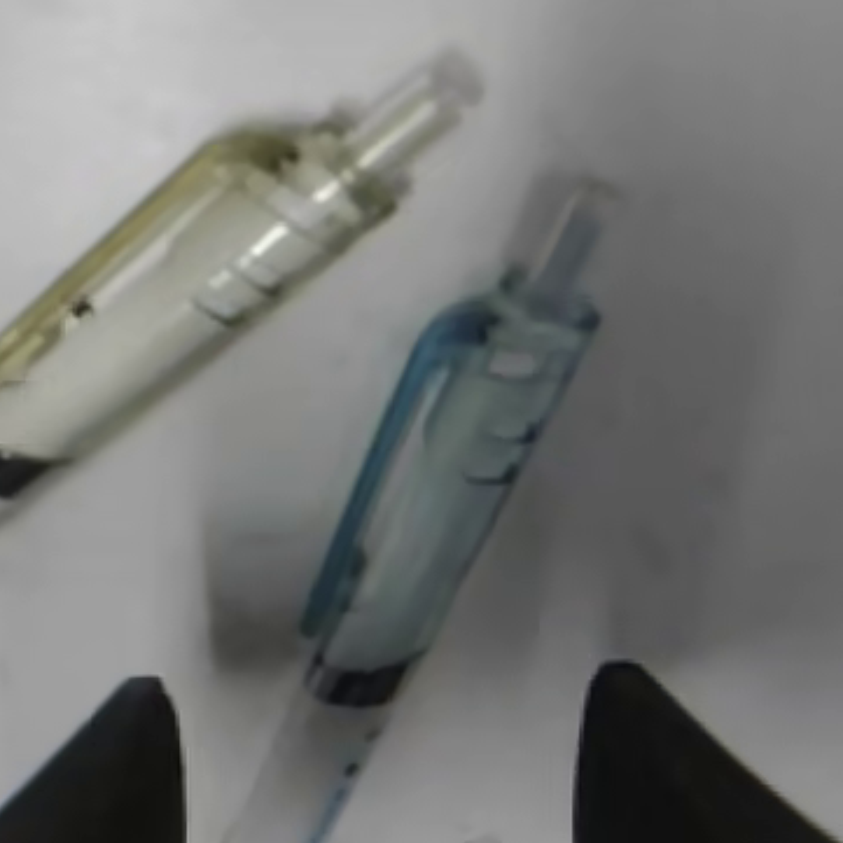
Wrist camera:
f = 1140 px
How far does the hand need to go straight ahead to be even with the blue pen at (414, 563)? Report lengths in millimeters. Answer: 10 millimeters
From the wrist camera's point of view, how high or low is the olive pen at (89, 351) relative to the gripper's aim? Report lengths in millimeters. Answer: 42 millimeters up
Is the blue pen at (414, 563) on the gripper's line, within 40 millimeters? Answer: yes
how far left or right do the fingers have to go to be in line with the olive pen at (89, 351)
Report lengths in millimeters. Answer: 28 millimeters to the left
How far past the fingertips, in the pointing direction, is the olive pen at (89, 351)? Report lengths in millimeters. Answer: 9 millimeters
